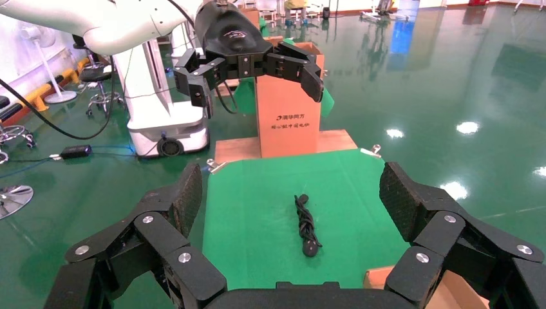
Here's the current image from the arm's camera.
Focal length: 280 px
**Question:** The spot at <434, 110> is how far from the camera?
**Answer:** 129.5 cm

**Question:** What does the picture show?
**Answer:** A black gripper faces a bundled black cable on a green surface, with a cardboard box and another robot arm behind it on a shiny green floor.

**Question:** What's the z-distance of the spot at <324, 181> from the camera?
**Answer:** 88.0 cm

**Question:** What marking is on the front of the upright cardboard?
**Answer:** Dark printed characters

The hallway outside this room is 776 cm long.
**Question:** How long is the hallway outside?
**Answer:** 776 cm

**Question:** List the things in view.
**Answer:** Bundled black cable, green mat, cardboard boxes, black grippers, white robot arm, stools, metal clips

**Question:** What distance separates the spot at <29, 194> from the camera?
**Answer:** 91.9 cm

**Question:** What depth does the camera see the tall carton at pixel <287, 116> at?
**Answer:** 94.7 cm

